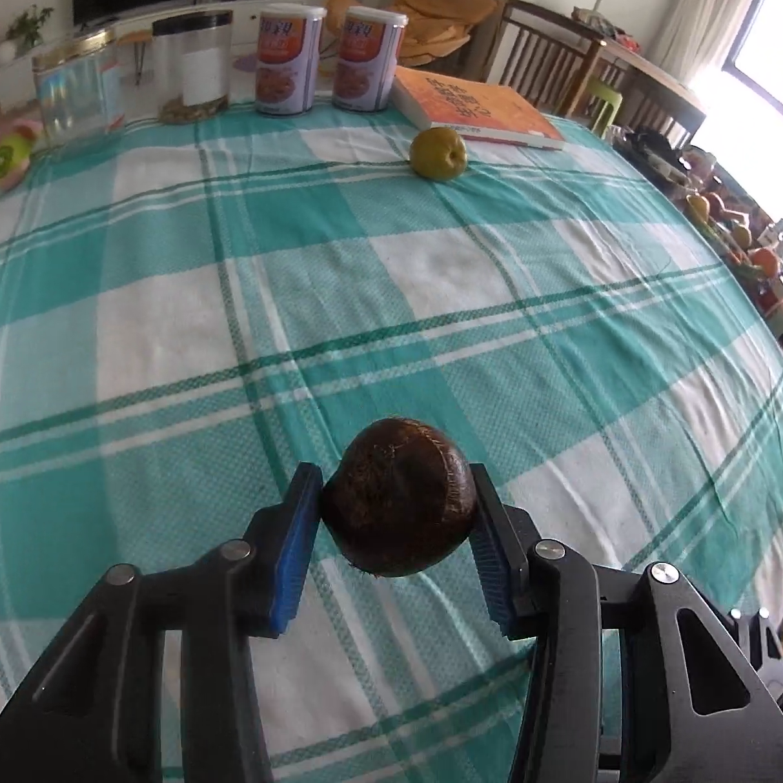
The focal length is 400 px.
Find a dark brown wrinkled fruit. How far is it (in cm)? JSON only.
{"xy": [399, 501], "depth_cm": 10.2}
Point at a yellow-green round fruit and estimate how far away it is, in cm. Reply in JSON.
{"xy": [438, 155], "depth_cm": 28.4}
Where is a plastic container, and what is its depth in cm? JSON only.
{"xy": [291, 41], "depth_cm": 26.5}
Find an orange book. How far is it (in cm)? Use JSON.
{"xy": [481, 111], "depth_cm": 38.0}
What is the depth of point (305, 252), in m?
0.23
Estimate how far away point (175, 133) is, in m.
0.29
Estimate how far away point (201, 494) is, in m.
0.15
